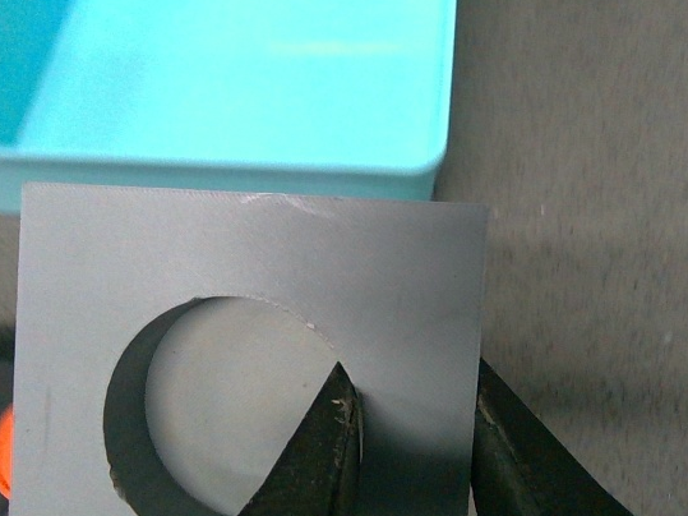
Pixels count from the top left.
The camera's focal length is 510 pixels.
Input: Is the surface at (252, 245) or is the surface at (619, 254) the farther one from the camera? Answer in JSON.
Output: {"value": "surface at (619, 254)"}
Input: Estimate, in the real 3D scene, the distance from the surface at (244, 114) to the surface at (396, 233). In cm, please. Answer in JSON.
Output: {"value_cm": 28.1}
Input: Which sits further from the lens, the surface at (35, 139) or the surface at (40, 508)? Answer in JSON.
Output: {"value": "surface at (35, 139)"}
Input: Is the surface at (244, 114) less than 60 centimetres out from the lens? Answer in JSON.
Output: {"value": true}
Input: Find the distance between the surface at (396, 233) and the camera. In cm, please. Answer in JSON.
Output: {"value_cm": 8.9}
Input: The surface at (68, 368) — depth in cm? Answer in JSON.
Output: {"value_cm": 9.9}
